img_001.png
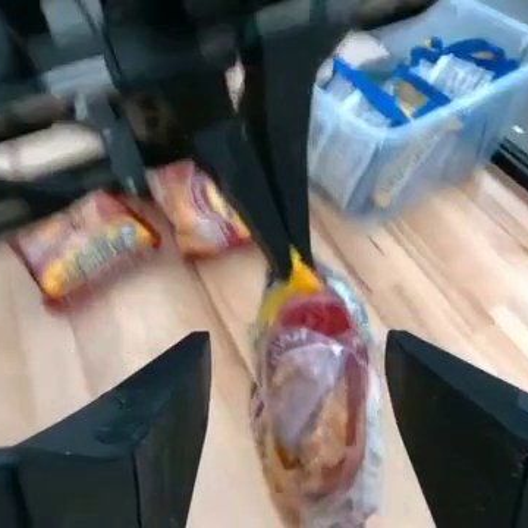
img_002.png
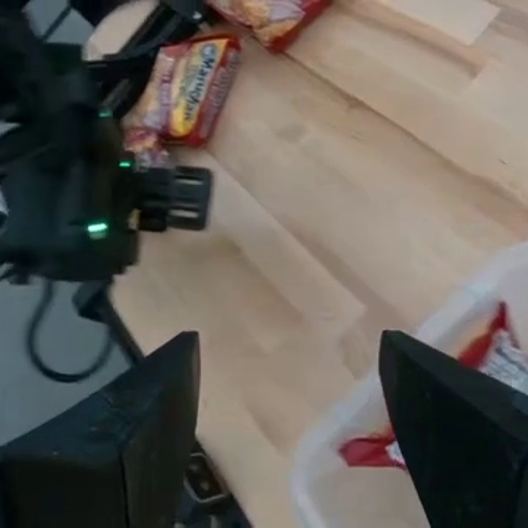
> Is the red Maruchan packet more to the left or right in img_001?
left
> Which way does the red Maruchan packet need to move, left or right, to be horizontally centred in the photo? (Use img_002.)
right
